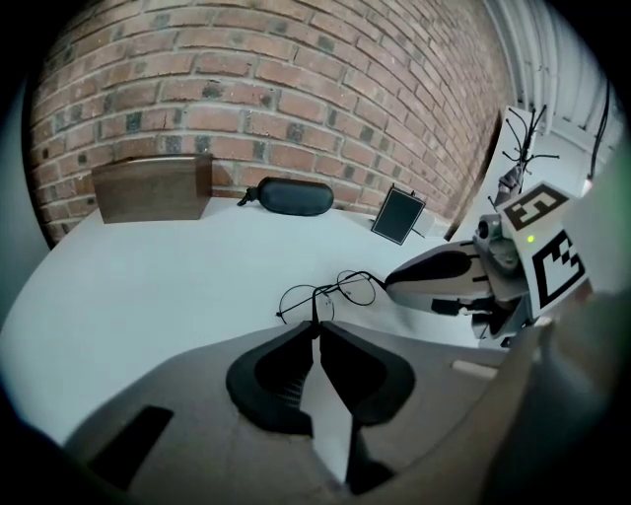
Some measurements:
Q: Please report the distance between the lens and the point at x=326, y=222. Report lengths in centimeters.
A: 33.1
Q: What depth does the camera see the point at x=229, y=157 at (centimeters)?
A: 26.1
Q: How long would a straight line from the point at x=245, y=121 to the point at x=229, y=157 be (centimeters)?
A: 8.1
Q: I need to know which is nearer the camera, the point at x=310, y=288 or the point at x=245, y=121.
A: point at x=310, y=288
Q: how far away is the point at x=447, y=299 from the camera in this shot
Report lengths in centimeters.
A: 9.8
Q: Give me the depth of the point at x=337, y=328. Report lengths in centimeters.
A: 9.3
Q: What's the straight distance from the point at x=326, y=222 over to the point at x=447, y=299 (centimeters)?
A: 26.9
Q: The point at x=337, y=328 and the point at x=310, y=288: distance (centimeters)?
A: 7.9
